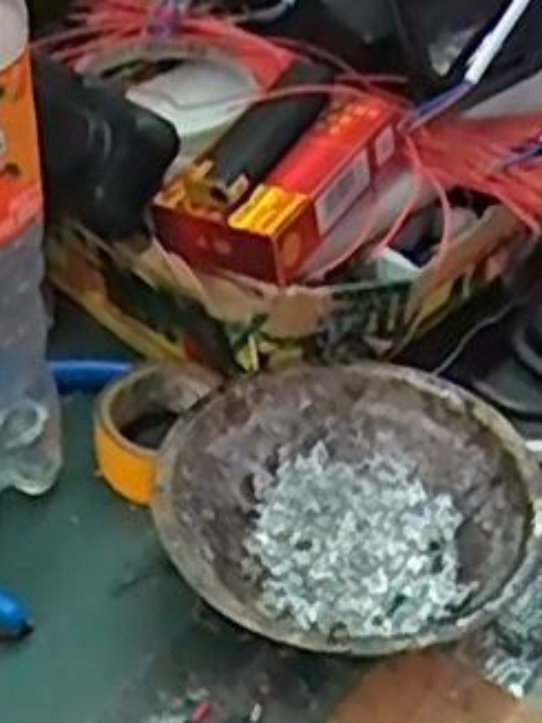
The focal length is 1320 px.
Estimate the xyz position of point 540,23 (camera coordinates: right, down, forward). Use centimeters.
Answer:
(10.7, -13.4, 51.6)

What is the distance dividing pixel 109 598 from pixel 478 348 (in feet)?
0.64

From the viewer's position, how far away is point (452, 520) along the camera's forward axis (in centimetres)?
46.5

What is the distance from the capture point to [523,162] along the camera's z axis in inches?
19.65

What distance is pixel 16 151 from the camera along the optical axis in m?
0.38

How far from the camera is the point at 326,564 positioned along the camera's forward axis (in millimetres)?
451

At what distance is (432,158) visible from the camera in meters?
0.51

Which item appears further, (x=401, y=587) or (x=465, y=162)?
(x=465, y=162)

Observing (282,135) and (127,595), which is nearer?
(127,595)

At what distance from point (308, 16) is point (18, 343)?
0.622ft

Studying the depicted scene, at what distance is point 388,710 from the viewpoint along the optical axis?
413mm

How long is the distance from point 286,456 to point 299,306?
57mm

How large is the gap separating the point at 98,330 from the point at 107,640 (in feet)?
0.52

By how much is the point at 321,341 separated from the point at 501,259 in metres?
0.10

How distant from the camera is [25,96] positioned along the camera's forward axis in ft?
1.23

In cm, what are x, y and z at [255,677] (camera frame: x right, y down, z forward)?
(-0.5, 10.2, 42.4)

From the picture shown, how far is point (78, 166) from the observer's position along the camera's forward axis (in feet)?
1.60

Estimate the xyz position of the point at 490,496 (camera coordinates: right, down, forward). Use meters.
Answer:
(0.076, 0.047, 0.459)

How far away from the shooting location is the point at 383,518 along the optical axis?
0.46 metres

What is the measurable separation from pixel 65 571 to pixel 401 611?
11.6 cm
